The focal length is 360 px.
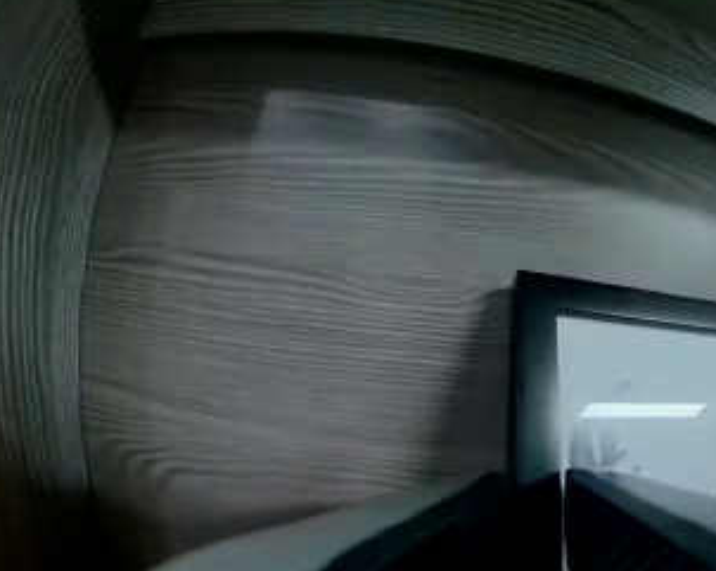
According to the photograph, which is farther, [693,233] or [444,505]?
[693,233]

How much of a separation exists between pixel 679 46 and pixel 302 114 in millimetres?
181

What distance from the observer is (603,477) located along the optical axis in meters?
0.078

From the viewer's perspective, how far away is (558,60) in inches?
4.93

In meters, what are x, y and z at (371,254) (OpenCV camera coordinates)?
(0.005, -0.012, 0.149)

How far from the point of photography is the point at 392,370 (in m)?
0.144

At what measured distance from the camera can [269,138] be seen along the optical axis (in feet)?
0.536

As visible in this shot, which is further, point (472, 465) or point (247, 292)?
point (247, 292)

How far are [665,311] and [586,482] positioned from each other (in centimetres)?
7.9

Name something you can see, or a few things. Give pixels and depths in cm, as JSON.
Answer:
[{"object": "wooden cubby", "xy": [307, 273], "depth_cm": 15.5}]

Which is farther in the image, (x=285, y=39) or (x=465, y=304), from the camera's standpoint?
(x=285, y=39)

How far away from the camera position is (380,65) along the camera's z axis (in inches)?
6.07

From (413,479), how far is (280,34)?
8.04 inches

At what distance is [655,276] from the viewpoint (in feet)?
0.390

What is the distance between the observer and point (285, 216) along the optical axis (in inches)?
6.24

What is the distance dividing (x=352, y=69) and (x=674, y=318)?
0.178 m

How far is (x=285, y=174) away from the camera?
0.160 meters

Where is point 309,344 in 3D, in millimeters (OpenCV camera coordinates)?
(-20, 23, 152)
